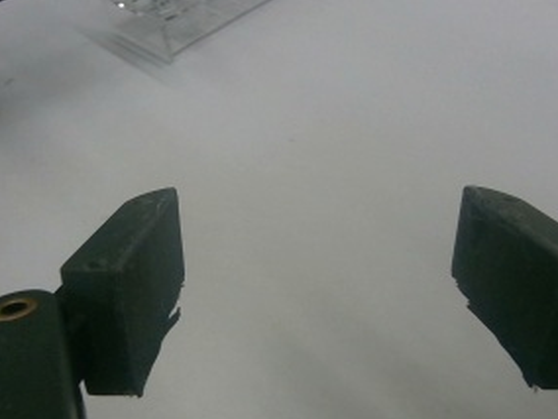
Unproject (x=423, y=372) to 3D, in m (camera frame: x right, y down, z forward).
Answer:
(0.055, 0.063, 0.160)

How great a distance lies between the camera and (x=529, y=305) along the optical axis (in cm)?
7.8

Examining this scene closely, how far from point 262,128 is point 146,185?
77mm

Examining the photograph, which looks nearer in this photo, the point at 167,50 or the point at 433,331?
the point at 433,331

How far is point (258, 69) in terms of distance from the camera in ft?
1.01

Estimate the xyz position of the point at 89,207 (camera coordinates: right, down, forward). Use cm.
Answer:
(-10.4, -0.1, 23.6)

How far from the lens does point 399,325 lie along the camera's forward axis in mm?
174

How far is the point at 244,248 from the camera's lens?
8.16 inches

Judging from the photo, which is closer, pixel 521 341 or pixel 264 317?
pixel 521 341

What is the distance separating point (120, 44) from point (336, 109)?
197mm

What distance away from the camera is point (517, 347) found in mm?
81

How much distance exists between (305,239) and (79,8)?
343mm

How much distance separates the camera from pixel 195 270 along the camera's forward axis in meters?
0.20

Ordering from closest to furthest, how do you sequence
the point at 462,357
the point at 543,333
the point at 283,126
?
the point at 543,333
the point at 462,357
the point at 283,126

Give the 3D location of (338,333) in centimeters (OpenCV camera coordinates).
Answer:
(2.5, 5.1, 17.5)

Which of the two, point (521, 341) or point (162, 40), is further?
point (162, 40)

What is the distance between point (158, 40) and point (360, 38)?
159 millimetres

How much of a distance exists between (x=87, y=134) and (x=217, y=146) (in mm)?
89

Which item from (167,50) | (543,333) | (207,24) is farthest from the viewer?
(207,24)

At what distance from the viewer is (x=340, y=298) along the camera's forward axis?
0.18 metres

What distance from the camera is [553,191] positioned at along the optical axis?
20.9 centimetres

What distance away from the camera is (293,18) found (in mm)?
349

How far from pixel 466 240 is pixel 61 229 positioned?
20.5cm
